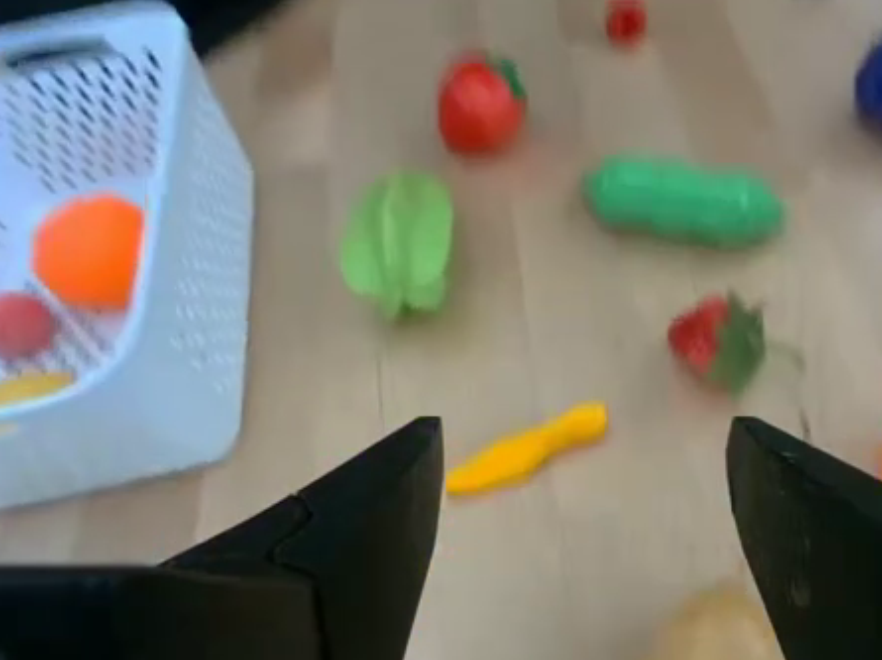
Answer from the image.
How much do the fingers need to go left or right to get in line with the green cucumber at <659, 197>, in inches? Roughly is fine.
Right: 2 inches

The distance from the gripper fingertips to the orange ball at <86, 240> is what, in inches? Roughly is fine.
About 11 inches

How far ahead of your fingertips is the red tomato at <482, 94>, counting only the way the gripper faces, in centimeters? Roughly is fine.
About 23 centimeters

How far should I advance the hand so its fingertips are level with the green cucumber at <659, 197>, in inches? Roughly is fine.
About 7 inches

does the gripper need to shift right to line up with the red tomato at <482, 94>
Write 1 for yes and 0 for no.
0

